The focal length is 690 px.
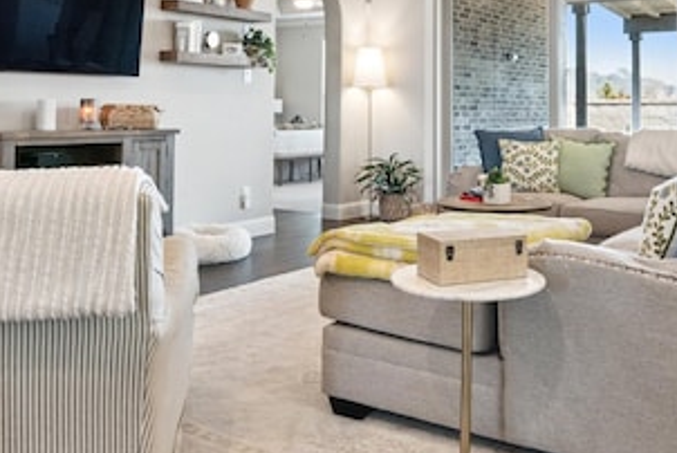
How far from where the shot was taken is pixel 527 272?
171cm

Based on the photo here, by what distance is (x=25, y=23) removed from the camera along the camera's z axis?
4346mm

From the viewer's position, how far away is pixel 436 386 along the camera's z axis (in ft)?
6.95

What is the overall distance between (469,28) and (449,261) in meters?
5.08

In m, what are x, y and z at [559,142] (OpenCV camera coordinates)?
(1.55, -0.59, 4.63)

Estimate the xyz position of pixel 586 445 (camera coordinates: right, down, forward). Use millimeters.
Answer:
(660, 571, 1831)

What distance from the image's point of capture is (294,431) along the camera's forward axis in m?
2.29

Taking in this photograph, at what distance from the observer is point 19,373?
1.65m

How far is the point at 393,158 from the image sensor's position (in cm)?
641

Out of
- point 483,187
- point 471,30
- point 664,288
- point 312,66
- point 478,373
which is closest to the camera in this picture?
point 664,288

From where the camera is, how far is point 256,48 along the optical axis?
5540mm

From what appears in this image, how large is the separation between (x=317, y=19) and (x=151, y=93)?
24.4 ft

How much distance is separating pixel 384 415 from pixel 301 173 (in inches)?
322

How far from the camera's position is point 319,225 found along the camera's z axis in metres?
6.39

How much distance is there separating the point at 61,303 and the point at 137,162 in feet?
10.8

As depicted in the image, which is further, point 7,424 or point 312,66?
point 312,66

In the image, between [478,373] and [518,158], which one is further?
[518,158]

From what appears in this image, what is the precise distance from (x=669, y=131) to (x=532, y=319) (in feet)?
10.3

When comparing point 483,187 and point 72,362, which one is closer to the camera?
point 72,362

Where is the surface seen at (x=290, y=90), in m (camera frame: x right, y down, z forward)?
(-0.85, -2.54, 12.75)

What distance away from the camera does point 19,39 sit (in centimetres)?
433

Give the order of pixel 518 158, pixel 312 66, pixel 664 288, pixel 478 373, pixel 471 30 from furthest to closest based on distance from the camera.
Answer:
1. pixel 312 66
2. pixel 471 30
3. pixel 518 158
4. pixel 478 373
5. pixel 664 288

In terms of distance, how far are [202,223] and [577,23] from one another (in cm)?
350
